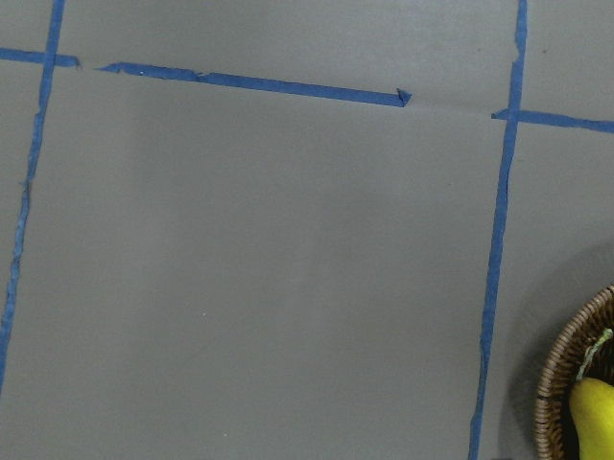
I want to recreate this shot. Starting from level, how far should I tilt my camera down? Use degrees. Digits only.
88
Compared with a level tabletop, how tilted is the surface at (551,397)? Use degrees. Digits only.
43
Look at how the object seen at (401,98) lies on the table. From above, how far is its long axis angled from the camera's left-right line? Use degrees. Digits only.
6
